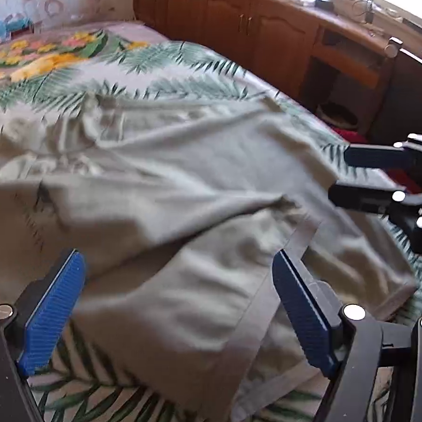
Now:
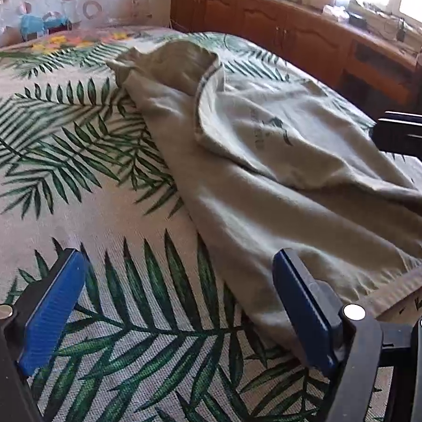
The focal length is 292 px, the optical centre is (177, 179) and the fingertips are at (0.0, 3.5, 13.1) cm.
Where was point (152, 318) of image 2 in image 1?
[115, 375]
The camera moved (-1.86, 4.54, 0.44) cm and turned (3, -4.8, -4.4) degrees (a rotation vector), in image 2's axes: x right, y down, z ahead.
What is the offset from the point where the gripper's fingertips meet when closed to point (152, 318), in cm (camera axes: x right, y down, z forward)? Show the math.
In image 1: (115, 375)
Lens distortion: too large to triangulate
Depth ≈ 11.6 cm
Right of the camera ≈ -1.1 cm
Down from the camera ≈ 6.1 cm
Offset = (right, down, depth) - fingertips = (-1.1, 6.1, 11.6) - (0.0, 3.5, 13.1) = (-1.1, 2.6, -1.5) cm
Between the fingers? no
